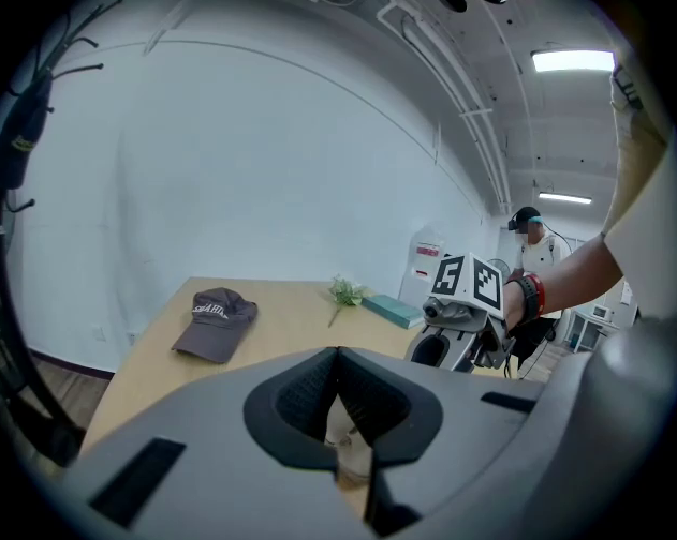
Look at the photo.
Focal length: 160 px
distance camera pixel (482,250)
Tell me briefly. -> Seen from the camera, pixel (482,250) lies at a depth of 3.2 m.
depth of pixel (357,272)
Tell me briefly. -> Pixel (357,272) lies at roughly 1.3 m from the camera.
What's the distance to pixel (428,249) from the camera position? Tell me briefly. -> From the viewpoint of this photo, pixel (428,249) is 1.5 m away.
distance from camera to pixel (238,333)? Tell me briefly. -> The camera sees pixel (238,333) at a depth of 0.3 m.
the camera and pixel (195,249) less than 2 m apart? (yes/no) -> Yes.
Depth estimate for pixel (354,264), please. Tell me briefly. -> Looking through the camera, pixel (354,264) is about 1.2 m away.
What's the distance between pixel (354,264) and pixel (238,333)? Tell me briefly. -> The distance of pixel (354,264) from pixel (238,333) is about 1.0 m.
